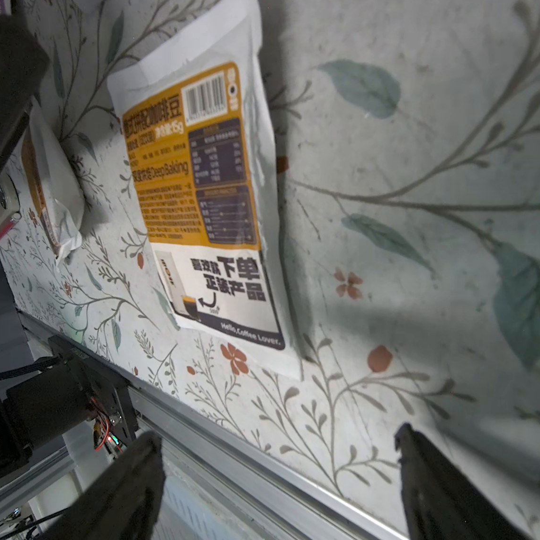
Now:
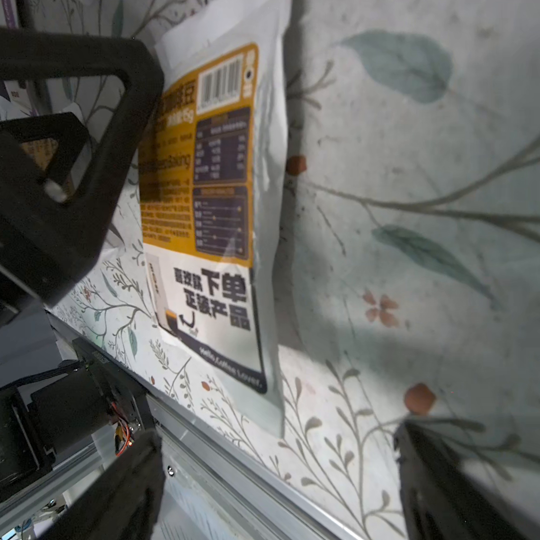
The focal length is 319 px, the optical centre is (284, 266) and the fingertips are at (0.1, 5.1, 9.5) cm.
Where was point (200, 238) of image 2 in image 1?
[211, 232]
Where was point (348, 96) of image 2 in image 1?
[323, 110]
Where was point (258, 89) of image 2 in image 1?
[244, 102]
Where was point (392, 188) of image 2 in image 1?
[357, 184]
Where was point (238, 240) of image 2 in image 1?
[246, 229]
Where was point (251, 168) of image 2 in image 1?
[248, 169]
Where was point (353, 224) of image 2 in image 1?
[326, 214]
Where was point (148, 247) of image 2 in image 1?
[157, 245]
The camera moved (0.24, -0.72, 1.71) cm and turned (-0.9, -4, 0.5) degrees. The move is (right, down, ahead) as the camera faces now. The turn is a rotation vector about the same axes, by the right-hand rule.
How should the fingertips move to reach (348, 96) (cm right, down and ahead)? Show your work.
Same point in image 1: (323, 110)
Lens distortion: small
With the camera's turn undone = (323, 110) rotated by (0.9, 4, -0.5) degrees = (345, 102)
Parallax in y = 102 − 96 = 6 px, too small to triangulate
Depth ≈ 7.8 cm
Right of the camera ≈ 1.6 cm
Down from the camera ≈ -3.9 cm
Offset = (right, down, depth) − fingertips = (1.6, -3.9, 7.8) − (0.1, 5.1, 9.5) = (1.5, -9.0, -1.7) cm
Between the fingers? no
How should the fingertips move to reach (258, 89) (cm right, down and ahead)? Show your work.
Same point in image 1: (244, 102)
Lens distortion: small
With the camera's turn undone = (244, 102) rotated by (0.9, 4, -0.5) degrees = (265, 97)
Parallax in y = 97 − 89 = 8 px, too small to triangulate
Depth ≈ 8.5 cm
Right of the camera ≈ -0.7 cm
Down from the camera ≈ -4.4 cm
Offset = (right, down, depth) − fingertips = (-0.7, -4.4, 8.5) − (0.1, 5.1, 9.5) = (-0.8, -9.5, -1.0) cm
Between the fingers? no
